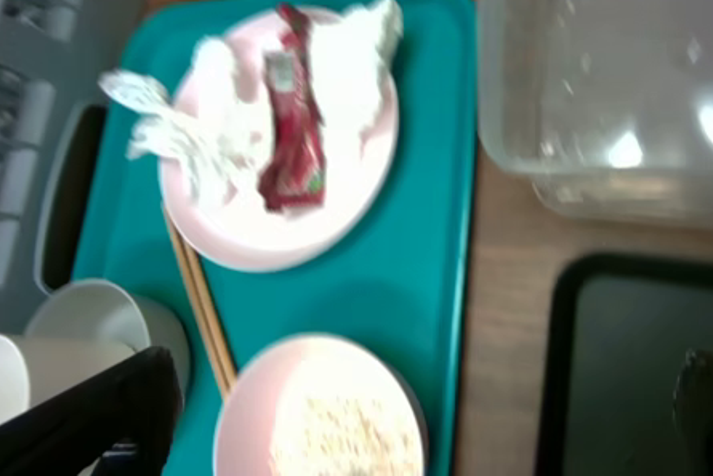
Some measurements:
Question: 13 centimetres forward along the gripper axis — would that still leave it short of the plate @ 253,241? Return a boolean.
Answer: True

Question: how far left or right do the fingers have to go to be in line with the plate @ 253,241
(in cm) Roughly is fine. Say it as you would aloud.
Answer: Left twelve centimetres

